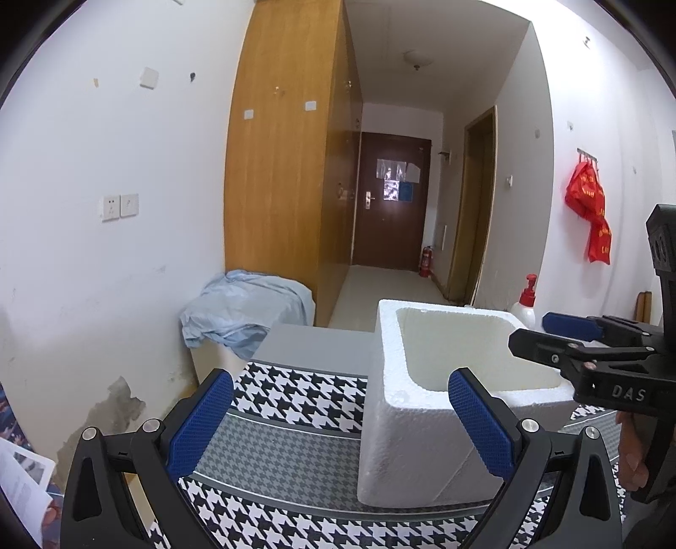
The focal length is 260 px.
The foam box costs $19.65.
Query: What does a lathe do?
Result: A lathe spins a workpiece so that a cutting tool can shape it.
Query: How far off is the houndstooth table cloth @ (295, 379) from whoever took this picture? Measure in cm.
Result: 39.7 centimeters
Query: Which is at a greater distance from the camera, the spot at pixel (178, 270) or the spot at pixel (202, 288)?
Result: the spot at pixel (202, 288)
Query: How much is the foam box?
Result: $19.65
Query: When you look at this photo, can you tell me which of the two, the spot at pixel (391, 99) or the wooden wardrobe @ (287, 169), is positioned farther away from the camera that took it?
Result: the spot at pixel (391, 99)
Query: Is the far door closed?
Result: Yes, it's closed.
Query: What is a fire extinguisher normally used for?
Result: It is used to put out small fires.
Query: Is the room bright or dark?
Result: The room is fairly bright, with pale, well-lit walls.
